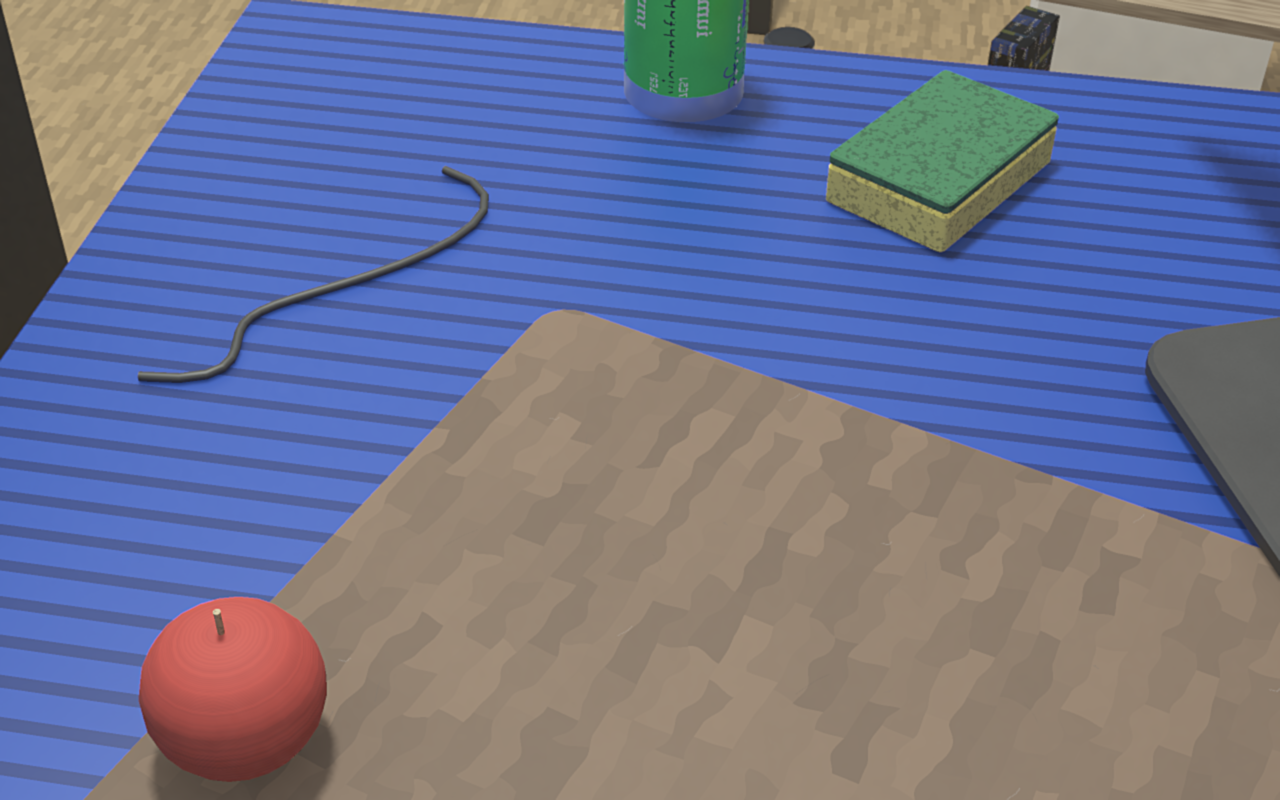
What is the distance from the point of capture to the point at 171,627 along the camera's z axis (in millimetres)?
576

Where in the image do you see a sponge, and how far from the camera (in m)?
(941, 159), 0.840 m

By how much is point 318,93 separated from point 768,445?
14.27 inches

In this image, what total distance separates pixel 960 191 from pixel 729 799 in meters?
0.351

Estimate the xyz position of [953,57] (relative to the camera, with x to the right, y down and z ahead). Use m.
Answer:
(0.482, -0.526, 2.646)

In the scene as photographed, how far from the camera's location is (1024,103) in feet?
2.885

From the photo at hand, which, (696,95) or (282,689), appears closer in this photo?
(282,689)

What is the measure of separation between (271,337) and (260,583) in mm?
151

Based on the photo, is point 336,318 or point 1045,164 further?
point 1045,164

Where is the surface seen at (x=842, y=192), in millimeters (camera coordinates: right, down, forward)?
(100, -102, 850)

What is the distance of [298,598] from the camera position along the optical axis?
0.656 metres

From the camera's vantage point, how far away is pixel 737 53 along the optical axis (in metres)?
0.905

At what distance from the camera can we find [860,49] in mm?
2662

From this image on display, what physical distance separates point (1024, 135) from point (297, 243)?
1.187 feet

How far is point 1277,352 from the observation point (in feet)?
2.483

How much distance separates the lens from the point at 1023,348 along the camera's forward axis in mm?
777

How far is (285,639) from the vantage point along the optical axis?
0.573 metres
